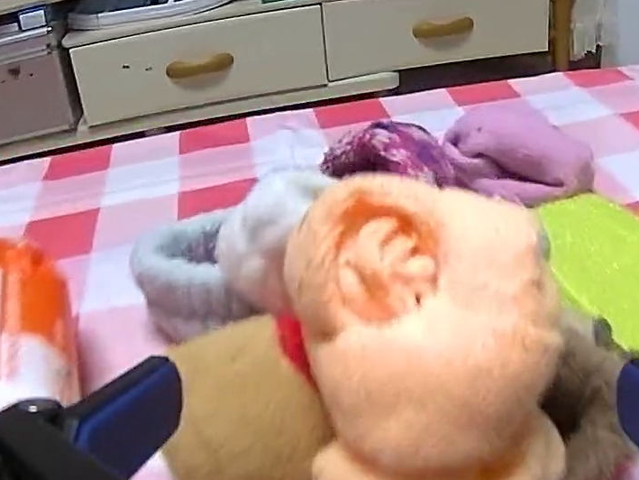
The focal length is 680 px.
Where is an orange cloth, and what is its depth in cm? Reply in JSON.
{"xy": [424, 296], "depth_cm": 16.8}
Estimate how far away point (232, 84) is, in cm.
136.3
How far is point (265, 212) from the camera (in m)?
0.243
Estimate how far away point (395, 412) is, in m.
0.160
